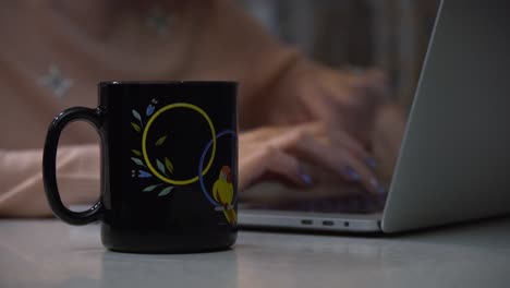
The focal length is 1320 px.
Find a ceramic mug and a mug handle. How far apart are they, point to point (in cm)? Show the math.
Ceramic mug: at (158, 166), depth ≈ 77.0 cm
Mug handle: at (51, 164), depth ≈ 77.7 cm
Difference across the image ≈ 6.3 cm
Depth difference = 77.7 − 77.0 = 0.7 cm
Distance = √(difference across the image² + depth difference²) = √(6.3² + 0.7²) = 6.3 cm
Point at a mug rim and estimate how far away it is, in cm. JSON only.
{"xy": [167, 82], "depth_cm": 76.7}
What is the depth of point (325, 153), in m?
1.105
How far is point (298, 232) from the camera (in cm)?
90.7
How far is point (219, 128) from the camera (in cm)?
78.8
